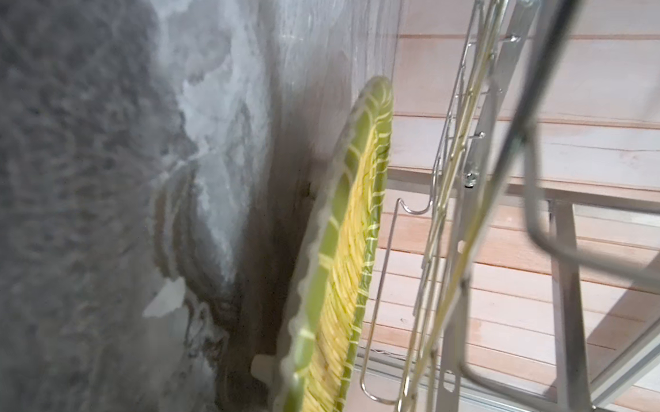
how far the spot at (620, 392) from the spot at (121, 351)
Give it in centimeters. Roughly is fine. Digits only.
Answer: 75
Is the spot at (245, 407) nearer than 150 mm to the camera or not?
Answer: yes
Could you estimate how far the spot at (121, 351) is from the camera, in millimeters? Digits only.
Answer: 56
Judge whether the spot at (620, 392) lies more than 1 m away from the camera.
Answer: no
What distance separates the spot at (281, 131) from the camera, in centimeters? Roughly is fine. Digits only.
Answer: 12
